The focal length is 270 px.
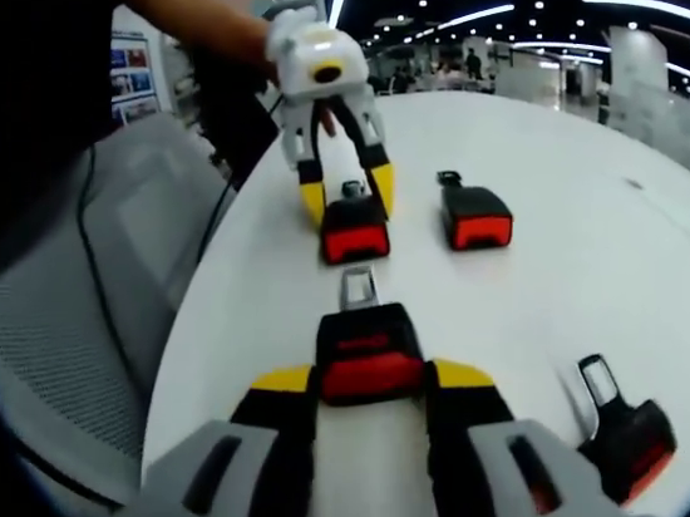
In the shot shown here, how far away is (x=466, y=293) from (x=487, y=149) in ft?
1.08

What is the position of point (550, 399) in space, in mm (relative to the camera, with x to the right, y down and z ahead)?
(101, 73, 89)

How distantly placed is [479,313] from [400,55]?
611.7cm

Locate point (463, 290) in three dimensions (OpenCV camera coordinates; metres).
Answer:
(0.077, 0.021, 0.160)

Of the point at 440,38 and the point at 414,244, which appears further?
the point at 440,38

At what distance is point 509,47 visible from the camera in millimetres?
3163

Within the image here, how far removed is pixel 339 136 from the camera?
57.6 centimetres

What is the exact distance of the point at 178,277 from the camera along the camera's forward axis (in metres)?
0.24

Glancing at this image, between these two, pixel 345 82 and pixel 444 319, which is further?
pixel 345 82

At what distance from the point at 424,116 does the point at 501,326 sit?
690 mm

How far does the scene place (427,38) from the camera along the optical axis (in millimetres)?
3962

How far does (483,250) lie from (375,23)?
6.27 meters

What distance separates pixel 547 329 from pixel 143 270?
0.32 m

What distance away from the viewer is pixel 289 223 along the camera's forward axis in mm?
273

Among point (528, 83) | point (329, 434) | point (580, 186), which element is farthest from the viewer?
point (528, 83)

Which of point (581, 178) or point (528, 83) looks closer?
point (581, 178)

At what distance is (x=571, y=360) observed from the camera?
0.10 m

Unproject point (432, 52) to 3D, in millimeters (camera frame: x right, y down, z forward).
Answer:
(1752, -4306, 4071)

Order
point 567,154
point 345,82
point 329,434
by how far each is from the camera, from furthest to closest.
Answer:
1. point 567,154
2. point 345,82
3. point 329,434

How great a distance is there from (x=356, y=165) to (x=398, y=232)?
0.20 metres

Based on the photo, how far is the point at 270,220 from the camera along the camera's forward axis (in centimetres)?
29.0

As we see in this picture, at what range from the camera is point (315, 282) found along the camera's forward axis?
194 millimetres

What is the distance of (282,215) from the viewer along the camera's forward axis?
29.2 centimetres
